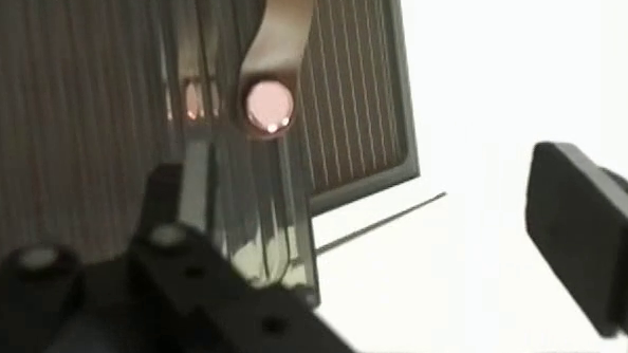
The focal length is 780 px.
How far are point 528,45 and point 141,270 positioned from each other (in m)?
1.56

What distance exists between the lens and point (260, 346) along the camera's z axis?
93mm

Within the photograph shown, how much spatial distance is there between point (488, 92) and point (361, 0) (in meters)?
1.07

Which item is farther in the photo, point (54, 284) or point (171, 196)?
point (171, 196)

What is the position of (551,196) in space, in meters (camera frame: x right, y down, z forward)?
(0.048, 0.004, 0.167)

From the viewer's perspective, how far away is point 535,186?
175mm

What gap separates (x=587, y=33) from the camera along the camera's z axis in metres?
1.85

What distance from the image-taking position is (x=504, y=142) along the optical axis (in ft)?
4.93

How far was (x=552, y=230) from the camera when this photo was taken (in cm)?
16.5

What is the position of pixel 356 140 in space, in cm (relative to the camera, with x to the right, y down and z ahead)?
(2.2, -2.0, 41.9)

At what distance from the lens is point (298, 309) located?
3.97 inches

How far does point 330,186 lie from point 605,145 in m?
1.70

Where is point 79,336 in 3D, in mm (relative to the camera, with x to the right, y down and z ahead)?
(-33, 23, 109)

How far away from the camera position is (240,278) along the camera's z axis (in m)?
0.11

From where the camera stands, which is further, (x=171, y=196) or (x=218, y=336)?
(x=171, y=196)

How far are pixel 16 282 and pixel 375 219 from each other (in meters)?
0.33

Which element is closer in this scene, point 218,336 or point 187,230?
point 218,336

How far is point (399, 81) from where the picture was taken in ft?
1.47

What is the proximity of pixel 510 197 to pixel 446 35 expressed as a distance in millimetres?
374

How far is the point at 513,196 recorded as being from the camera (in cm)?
154.1
